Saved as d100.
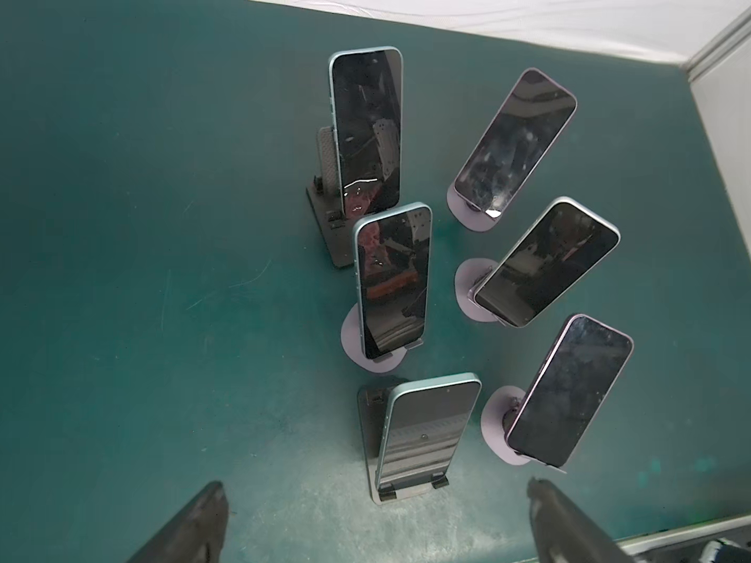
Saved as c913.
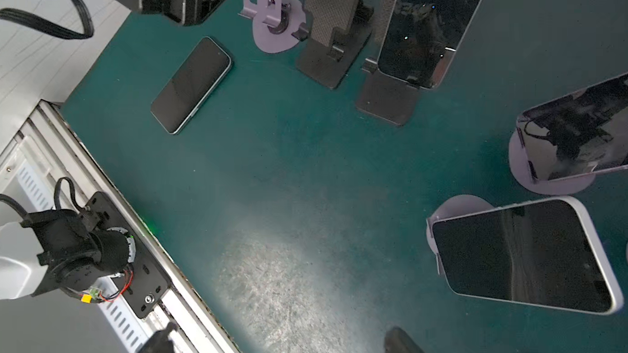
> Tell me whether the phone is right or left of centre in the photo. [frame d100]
right
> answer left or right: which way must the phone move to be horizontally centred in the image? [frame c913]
right
